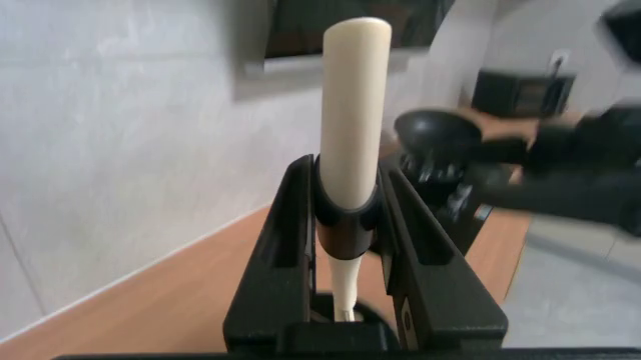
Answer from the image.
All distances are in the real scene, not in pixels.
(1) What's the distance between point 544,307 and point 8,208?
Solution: ~180.6 cm
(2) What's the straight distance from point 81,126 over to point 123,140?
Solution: ~6.4 cm
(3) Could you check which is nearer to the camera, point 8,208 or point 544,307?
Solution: point 8,208
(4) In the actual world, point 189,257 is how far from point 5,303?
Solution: ~27.5 cm
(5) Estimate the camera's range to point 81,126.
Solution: ~48.0 cm
